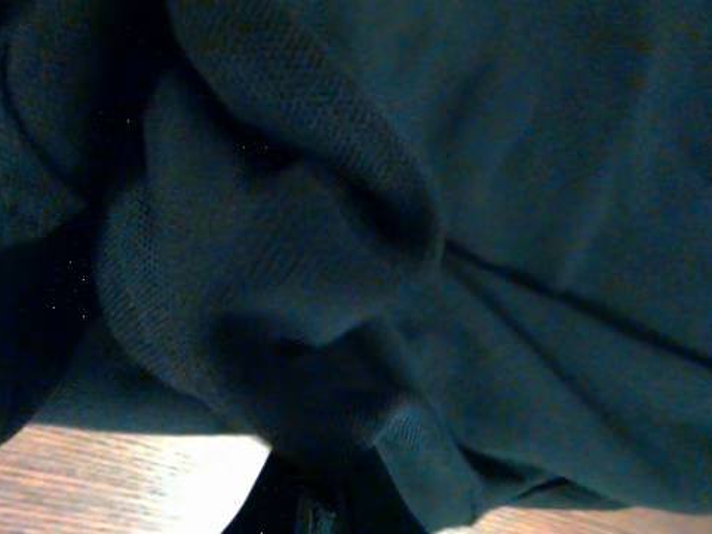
Input: is the spot at 485,226 closer than 3 inches to the camera
[1] Yes [2] No
Output: [2] No
Input: Range to the spot at 171,254?
[1] 2.5 inches [2] 3.7 inches
Output: [2] 3.7 inches
Input: How far is the spot at 298,476 from me, looking through this camera?
[1] 1.3 inches [2] 5.4 inches [3] 2.7 inches [4] 10.9 inches
Output: [3] 2.7 inches
Input: How far is the spot at 485,226 from the spot at 298,476?
[1] 8.7 inches [2] 4.5 inches [3] 1.2 inches [4] 2.4 inches
Output: [2] 4.5 inches
Input: What is the distance between the camera and the spot at 263,289?
[1] 3.8 inches [2] 1.8 inches
Output: [1] 3.8 inches
Input: In this image, is the spot at 693,413 over 20 inches away from the camera?
[1] Yes [2] No
Output: [2] No
Input: how far away is the spot at 445,117 from the camera in this shot
[1] 5.9 inches [2] 2.4 inches [3] 3.7 inches
Output: [1] 5.9 inches
